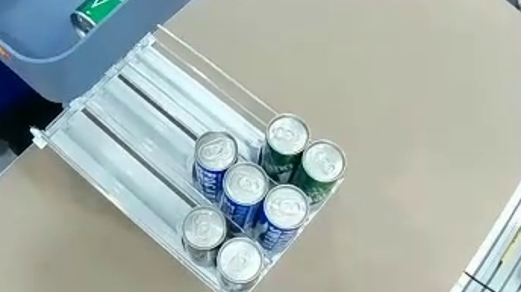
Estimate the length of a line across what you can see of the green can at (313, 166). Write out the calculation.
Physical size ≈ 4.9 cm
Edges: (301, 157), (335, 182)
Size in pixels = √((335 − 301)² + (182 − 157)²) = 42 px
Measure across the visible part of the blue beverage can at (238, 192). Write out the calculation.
Physical size ≈ 4.4 cm
Edges: (224, 186), (260, 201)
Size in pixels = √((260 − 224)² + (201 − 186)²) = 39 px
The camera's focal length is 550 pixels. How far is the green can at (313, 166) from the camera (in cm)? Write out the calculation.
Depth = focal length × physical size ÷ size in pixels = 550 × 4.9 ÷ 42 = 64.2 cm
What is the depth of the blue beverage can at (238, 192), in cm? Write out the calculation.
Depth = focal length × physical size ÷ size in pixels = 550 × 4.4 ÷ 39 = 62.1 cm
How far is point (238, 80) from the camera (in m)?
0.814
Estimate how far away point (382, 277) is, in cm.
70.4
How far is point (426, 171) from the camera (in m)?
0.754
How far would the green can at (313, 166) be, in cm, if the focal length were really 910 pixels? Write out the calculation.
Depth = focal length × physical size ÷ size in pixels = 910 × 4.9 ÷ 42 = 106.2 cm
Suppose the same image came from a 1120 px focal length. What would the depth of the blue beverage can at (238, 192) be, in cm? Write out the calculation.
Depth = focal length × physical size ÷ size in pixels = 1120 × 4.4 ÷ 39 = 126.4 cm
